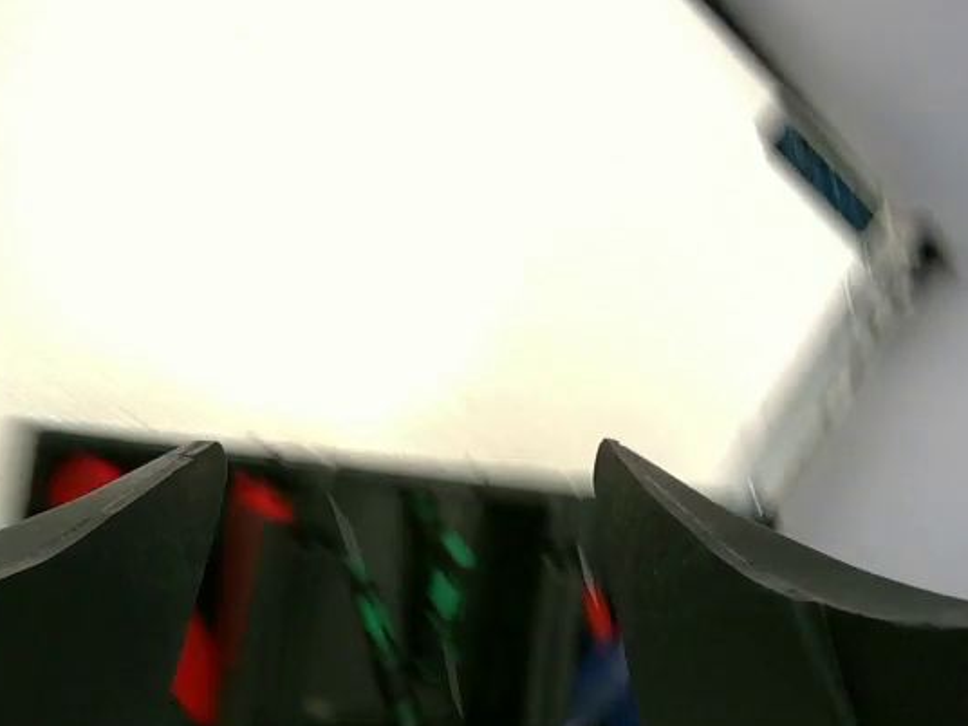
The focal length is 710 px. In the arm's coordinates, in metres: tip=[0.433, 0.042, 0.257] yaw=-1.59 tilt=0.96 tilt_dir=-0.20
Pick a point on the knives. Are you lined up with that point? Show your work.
Knives: at (242, 564)
Where the gripper would land, going straight down: (312, 433)
Offset right in the picture ≈ -0.035 m
Offset up in the picture ≈ -0.051 m
Picture right, in the arm's axes = (cos(yaw), sin(yaw)) = (cos(-1.59), sin(-1.59)) = (-0.019, -1.000)
Picture up, in the arm's axes = (-sin(yaw), cos(yaw)) = (1.000, -0.019)
Move = offset right × picture right + offset up × picture up = -0.035 × (-0.019, -1.000) + (-0.051) × (1.000, -0.019) = (-0.050, 0.036) m
Goal = tip + move = (0.433, 0.042) + (-0.050, 0.036) = (0.383, 0.078) m
Distance to move = √((-0.050)² + 0.036²) = 0.062 m
Lined up (within 0.02 m)? 0.062 ≥ 0.02, so no
